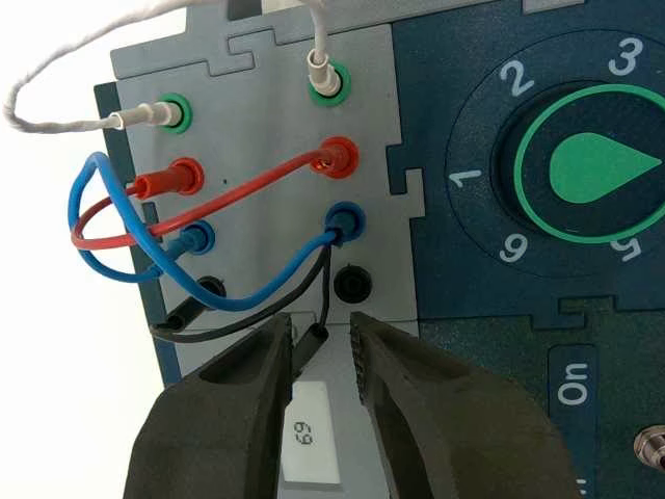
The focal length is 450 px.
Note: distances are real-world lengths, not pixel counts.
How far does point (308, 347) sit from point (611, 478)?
0.385 feet

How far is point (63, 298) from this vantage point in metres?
0.287

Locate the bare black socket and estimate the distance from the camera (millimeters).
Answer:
(352, 284), 162 millimeters

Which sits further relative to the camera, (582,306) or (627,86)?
(582,306)

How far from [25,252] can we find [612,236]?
320 millimetres

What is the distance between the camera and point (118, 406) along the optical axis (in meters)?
0.303

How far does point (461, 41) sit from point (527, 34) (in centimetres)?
1.8

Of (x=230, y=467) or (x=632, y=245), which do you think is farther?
(x=632, y=245)

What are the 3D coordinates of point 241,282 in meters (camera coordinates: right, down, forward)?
(-0.035, 0.013, 0.170)

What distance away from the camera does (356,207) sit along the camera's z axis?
15.5 centimetres

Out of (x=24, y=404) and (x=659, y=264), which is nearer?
(x=659, y=264)

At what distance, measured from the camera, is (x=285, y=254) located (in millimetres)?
164

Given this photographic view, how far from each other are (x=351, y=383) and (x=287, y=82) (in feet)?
0.369

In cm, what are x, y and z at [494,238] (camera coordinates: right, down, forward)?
(5.2, -0.4, 15.2)

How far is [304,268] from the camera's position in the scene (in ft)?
0.537

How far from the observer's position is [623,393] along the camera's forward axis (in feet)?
0.522

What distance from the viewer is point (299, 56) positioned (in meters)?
0.146

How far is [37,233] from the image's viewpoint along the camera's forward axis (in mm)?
277
